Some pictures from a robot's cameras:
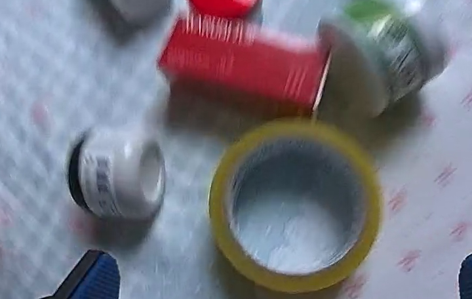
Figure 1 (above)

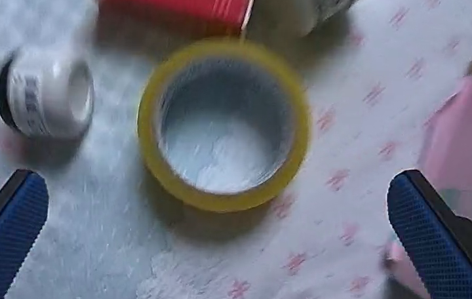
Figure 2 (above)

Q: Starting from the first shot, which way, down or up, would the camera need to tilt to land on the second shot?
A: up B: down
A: B
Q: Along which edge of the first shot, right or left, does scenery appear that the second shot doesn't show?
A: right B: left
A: B
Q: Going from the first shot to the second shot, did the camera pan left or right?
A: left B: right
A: B
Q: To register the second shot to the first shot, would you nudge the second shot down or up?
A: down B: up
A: A
